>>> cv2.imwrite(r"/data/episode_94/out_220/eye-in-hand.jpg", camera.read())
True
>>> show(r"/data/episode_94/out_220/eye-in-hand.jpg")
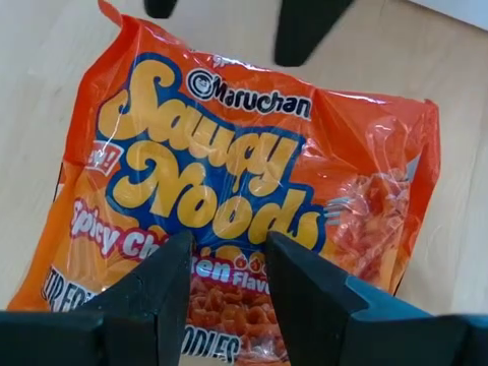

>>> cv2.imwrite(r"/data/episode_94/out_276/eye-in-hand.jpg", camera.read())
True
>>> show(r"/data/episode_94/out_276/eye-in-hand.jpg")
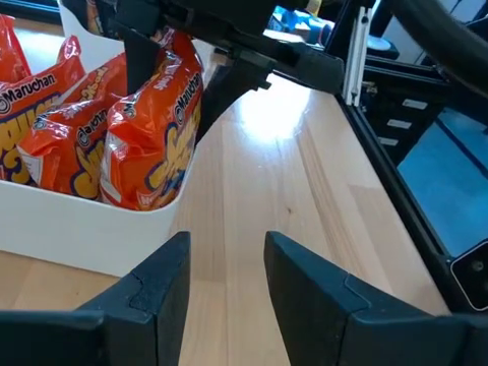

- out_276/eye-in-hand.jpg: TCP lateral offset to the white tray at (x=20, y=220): 12 cm to the left
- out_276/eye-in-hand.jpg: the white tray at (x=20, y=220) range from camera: 20 cm
